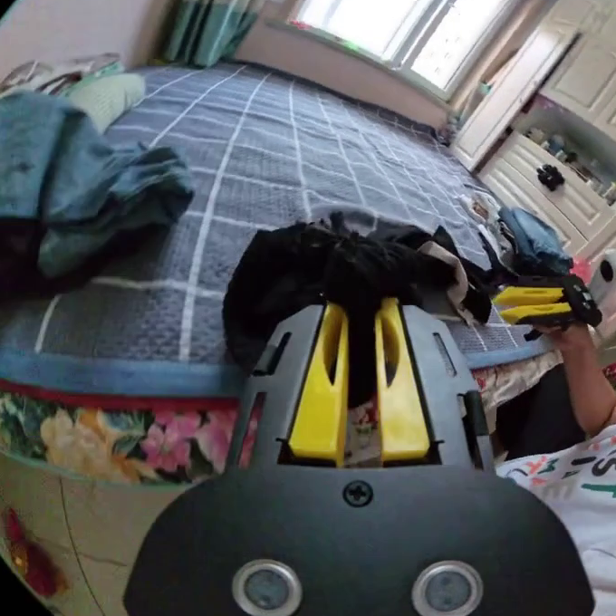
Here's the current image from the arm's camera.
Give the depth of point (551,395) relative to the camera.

Approximately 17.6 in.

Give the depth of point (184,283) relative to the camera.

Approximately 12.4 in.

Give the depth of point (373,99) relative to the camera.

Approximately 62.8 in.

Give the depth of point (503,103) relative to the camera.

Approximately 45.4 in.

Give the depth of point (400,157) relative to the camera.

Approximately 44.3 in.

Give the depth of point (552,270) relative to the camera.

Approximately 24.9 in.

